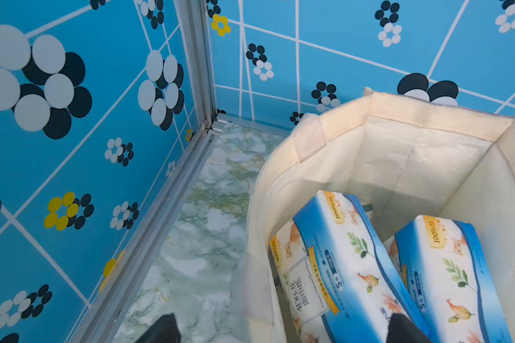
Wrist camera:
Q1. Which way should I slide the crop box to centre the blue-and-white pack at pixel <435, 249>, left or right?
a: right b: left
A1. a

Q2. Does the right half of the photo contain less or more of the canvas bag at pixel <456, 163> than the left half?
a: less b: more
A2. b

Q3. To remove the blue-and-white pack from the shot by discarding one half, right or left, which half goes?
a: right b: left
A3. a

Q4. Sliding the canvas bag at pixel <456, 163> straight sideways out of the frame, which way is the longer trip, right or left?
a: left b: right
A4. a

